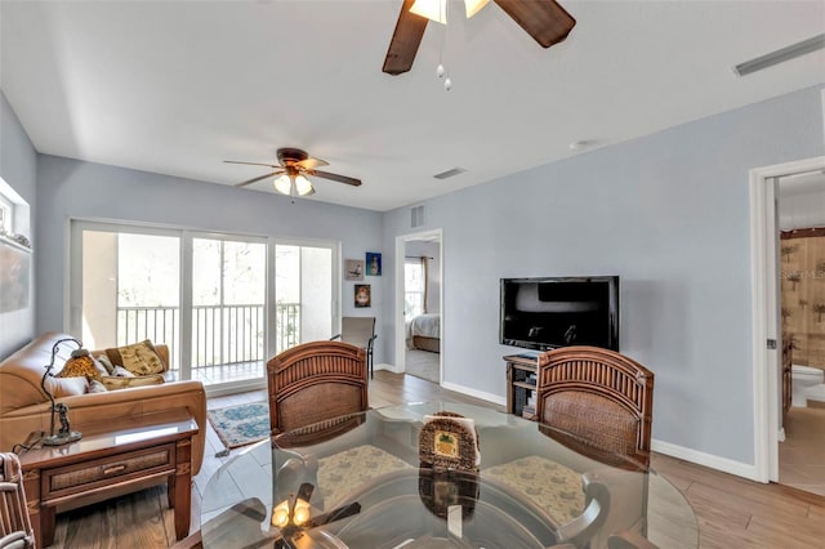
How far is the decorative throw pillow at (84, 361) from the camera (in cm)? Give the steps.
Edges: (60, 369), (106, 372)
Real span ≈ 21.6 cm
Apparent span = √((106 - 60)² + (372 - 369)²) = 46 px
Focal length ≈ 370 px
Distance from the camera = focal length · real span / apparent span = 370 · 21.6 / 46 = 173.7 cm
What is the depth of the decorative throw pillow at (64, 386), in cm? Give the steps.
Edges: (46, 387), (87, 386)
Real span ≈ 23.6 cm
Apparent span = √((87 - 46)² + (387 - 386)²) = 41 px
Distance from the camera = focal length · real span / apparent span = 370 · 23.6 / 41 = 213.0 cm
